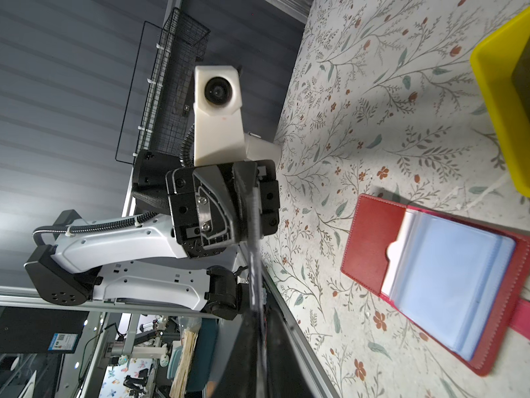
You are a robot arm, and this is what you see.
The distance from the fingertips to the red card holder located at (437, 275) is 0.195 metres.
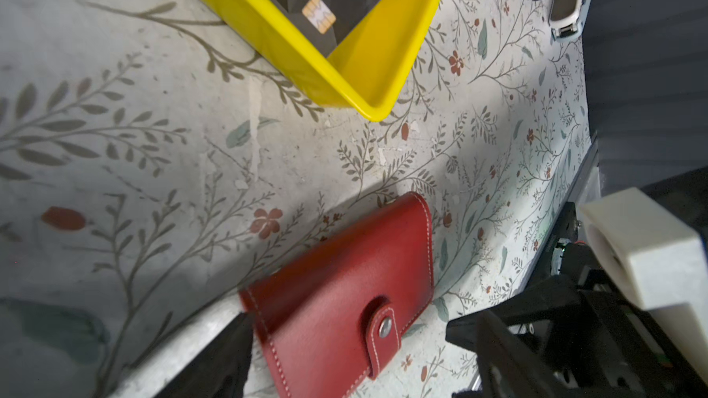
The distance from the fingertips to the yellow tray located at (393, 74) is 0.094 metres.
